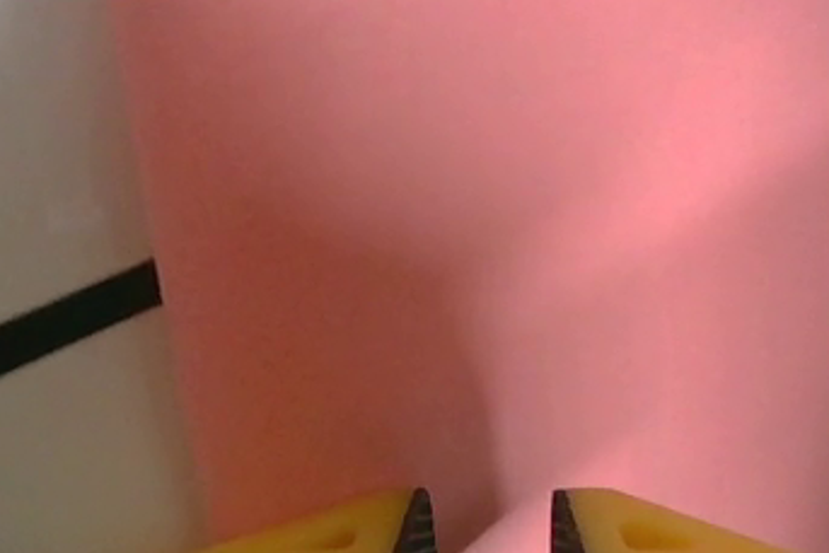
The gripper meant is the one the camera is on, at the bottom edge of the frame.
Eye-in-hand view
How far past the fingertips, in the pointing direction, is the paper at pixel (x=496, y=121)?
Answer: About 0.8 inches.
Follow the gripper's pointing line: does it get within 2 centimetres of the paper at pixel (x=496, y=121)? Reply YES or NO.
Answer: NO.
